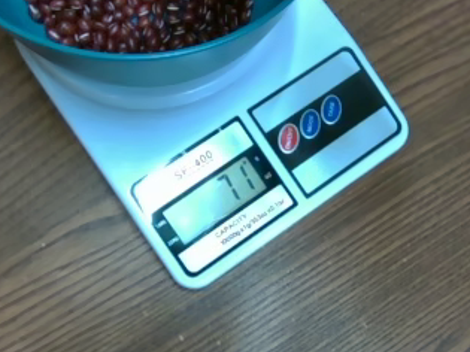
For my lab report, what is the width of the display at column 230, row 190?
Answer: 2.0 cm
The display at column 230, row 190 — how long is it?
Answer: 5.1 cm
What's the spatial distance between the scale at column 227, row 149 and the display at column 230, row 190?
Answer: 2.1 cm
